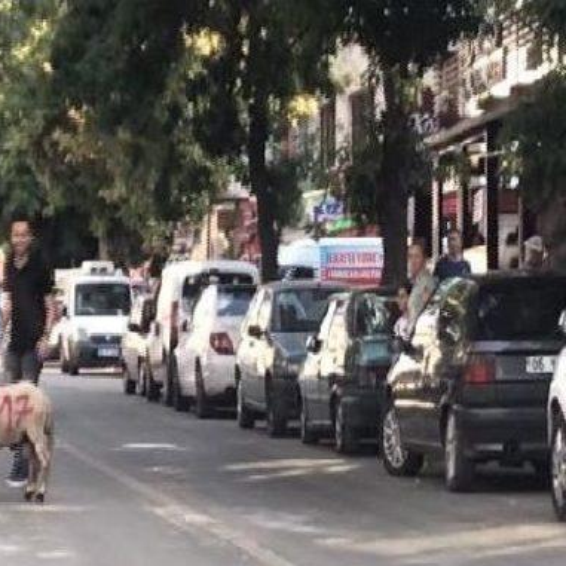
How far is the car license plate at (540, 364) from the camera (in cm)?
1898.4
